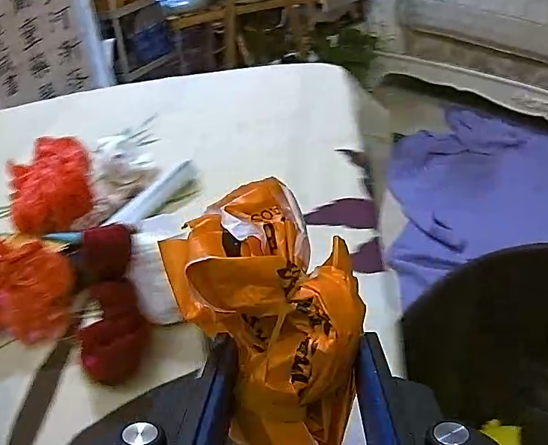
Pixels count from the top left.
Guess how far pixel (492, 116) is from the lens. Report lengths in centimetres. A rough figure will do.
Close to 158 cm.
Guess how far pixel (283, 116) is from the lens. Report lengths in centimetres. A rough figure will do.
Close to 37 cm.
Guess how far pixel (257, 392) is from the lens. Report lengths in centimetres. A rough figure will do.
Close to 10 cm.
Guess how far pixel (93, 407) is from the lens. Report lengths in centimetres. A rough figure will do.
Close to 18 cm.
Guess how far pixel (373, 268) is from the lens. Report lengths in centimetres. A rough figure will do.
Close to 23 cm.
Guess how far pixel (239, 54) is from the lens. Report lengths in centimetres. A rough figure will do.
Close to 147 cm.
Quick one: depth of pixel (480, 443) in centimetres? A rough figure will do.
Depth: 7 cm.
